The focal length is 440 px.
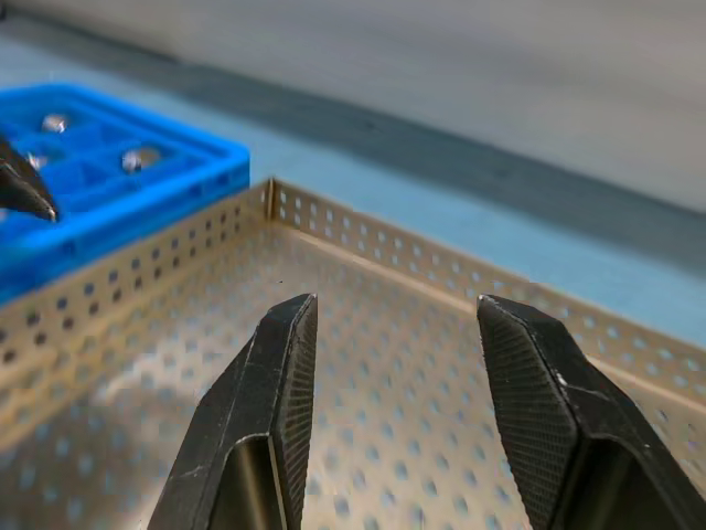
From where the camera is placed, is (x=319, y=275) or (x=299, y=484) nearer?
(x=299, y=484)

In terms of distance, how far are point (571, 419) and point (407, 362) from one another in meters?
0.20

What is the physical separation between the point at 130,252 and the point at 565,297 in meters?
0.26

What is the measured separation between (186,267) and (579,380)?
269mm

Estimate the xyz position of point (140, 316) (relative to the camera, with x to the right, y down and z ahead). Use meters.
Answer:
(-0.124, 0.031, 0.260)

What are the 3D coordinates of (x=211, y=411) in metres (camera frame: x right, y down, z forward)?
(-0.020, 0.022, 0.065)

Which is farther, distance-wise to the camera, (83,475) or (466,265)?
(466,265)

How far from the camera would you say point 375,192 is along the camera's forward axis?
422 millimetres

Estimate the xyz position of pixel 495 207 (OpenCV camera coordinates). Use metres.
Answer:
(0.146, -0.058, 0.432)

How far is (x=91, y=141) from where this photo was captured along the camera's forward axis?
0.38m

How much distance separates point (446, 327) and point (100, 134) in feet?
1.14

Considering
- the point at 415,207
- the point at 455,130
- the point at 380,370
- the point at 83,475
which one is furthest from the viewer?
the point at 455,130

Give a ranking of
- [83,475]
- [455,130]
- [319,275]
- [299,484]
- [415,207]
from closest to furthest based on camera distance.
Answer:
[299,484] < [83,475] < [319,275] < [415,207] < [455,130]

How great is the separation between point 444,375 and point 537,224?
0.23 m

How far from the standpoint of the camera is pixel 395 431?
8.69 inches

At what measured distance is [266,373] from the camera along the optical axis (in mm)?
69

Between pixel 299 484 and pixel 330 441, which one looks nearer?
pixel 299 484

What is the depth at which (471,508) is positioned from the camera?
0.638 ft

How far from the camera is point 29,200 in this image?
0.15m

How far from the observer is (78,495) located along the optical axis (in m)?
0.18

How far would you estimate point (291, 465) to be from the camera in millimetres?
67

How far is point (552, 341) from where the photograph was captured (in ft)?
0.24

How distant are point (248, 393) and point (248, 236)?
11.18 inches
